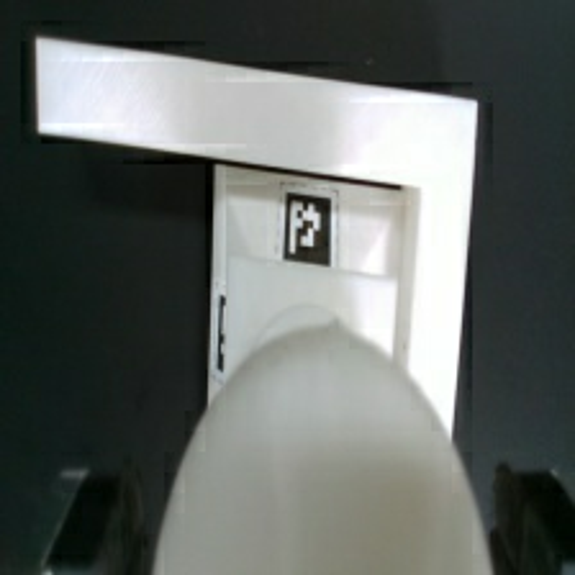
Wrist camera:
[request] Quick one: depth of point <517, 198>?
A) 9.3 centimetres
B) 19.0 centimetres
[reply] B
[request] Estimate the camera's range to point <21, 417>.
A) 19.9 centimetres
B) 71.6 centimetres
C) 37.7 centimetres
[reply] A
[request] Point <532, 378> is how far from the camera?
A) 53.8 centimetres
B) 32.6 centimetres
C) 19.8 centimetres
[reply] C
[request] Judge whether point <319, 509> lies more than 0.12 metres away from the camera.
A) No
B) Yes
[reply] A
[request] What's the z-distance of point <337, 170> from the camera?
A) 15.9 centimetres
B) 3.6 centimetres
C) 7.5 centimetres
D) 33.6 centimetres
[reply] A
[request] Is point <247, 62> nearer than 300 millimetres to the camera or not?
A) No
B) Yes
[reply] B
